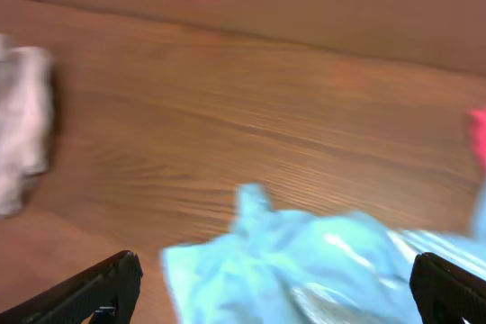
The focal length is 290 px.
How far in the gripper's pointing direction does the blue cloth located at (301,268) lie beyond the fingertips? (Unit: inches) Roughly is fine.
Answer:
6 inches
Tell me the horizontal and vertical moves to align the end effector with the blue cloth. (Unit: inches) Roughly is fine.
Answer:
1 inch right, then 6 inches down
